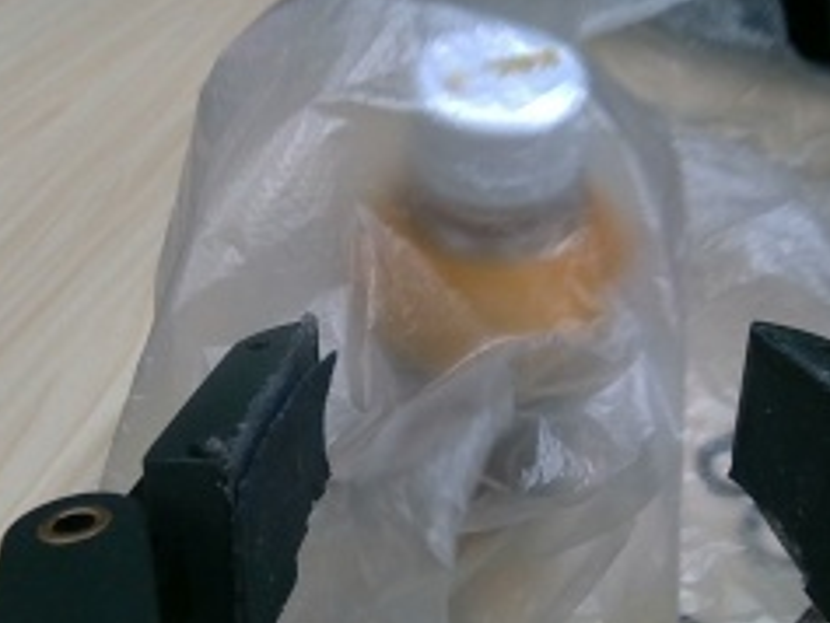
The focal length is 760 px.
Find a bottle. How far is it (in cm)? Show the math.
Location: (499, 243)
Endpoints: (441, 40), (512, 333)
Span in pixels = sqrt((512 - 441)^2 + (333 - 40)^2) = 301 px
True span ≈ 5.2 cm
Distance from the camera = focal length * true span / span in pixels = 760 * 5.2 / 301 = 13.1 cm
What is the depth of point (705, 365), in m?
0.285
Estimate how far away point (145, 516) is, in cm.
6.7
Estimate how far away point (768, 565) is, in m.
0.235
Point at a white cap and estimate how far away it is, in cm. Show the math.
Location: (499, 75)
Endpoints: (500, 26), (500, 211)
Span in pixels = 211 - 26 = 185 px
True span ≈ 3.2 cm
Distance from the camera = focal length * true span / span in pixels = 760 * 3.2 / 185 = 13.1 cm
